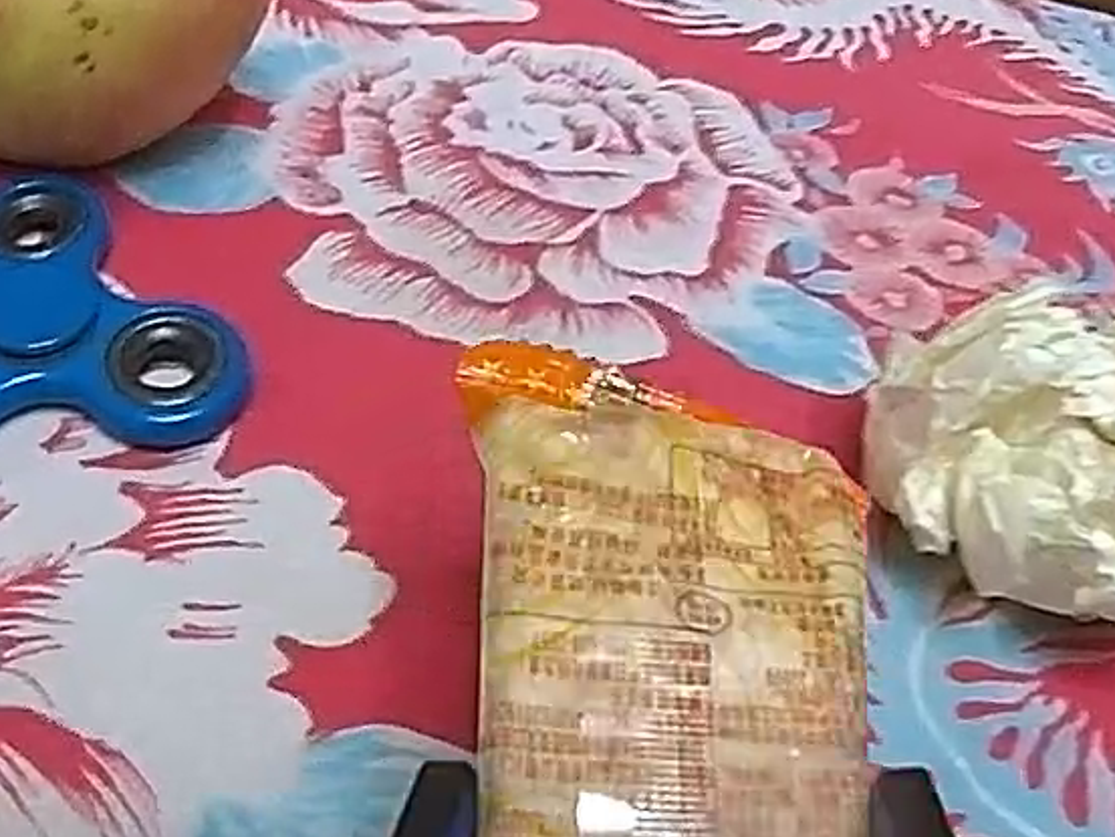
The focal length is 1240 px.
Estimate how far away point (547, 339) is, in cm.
22.7
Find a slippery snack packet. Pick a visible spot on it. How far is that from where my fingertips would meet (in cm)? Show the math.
Where the fingertips would meet: at (686, 805), depth: about 13.1 cm
Slippery snack packet: at (666, 763), depth: about 11.4 cm
Forward = object depth - fingertip depth = 11.4 - 13.1 = -1.7 cm
Right of the fingertips: about -0.2 cm
Down from the fingertips: about -0.8 cm
Straight-line distance = sqrt(forward^2 + right^2 + down^2) = sqrt((-1.7)^2 + (-0.2)^2 + (-0.8)^2) = 1.9 cm
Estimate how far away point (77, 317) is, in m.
0.188
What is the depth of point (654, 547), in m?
0.129
